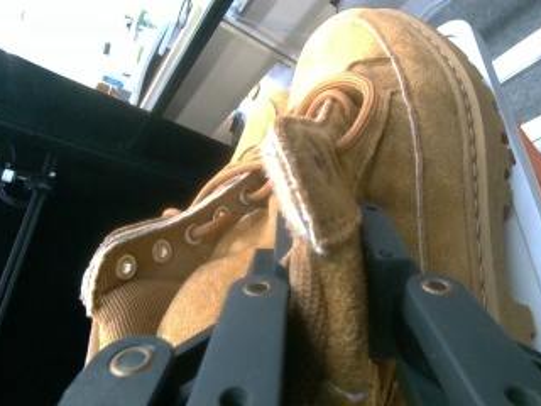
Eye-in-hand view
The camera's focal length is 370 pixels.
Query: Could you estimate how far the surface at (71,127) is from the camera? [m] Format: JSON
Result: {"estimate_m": 1.3}
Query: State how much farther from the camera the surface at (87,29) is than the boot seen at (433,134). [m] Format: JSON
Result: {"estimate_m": 2.1}
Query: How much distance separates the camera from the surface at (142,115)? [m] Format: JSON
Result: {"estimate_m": 1.3}
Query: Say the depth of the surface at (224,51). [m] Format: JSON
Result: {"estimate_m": 1.6}
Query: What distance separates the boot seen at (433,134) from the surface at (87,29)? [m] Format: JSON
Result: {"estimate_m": 2.6}
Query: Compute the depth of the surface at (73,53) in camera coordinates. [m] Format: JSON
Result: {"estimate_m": 2.3}
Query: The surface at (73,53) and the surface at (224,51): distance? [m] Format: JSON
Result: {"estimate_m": 1.2}
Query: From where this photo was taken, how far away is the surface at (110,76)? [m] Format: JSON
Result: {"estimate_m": 2.2}
